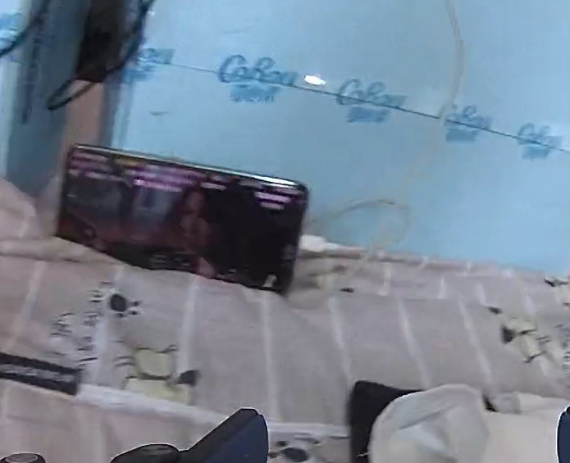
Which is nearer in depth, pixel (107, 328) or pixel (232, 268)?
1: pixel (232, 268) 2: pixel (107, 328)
2

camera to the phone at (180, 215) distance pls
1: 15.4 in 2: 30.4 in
1

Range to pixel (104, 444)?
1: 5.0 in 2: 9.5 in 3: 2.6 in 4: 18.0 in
2

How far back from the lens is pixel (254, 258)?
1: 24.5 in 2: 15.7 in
2

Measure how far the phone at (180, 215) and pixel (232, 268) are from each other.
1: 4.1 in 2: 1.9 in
2

